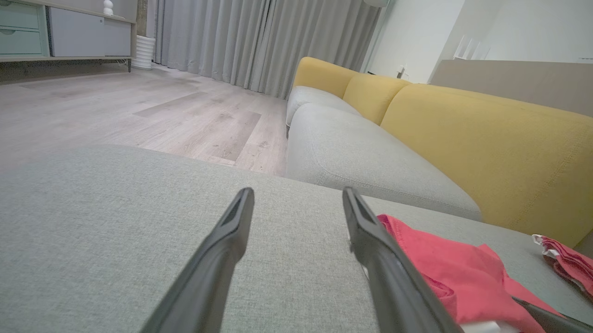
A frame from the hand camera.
Camera-to-garment @ (439, 264) range? Round it.
22 cm.

Work out how far the surface at (484, 175) is from the camera's viewpoint. Round it.
74 cm.

What's the distance between the garment @ (439, 264) and the surface at (417, 97)? Round it.
130 cm.

Could you estimate how far the surface at (417, 97) is from the camera? Round it.
127 cm.

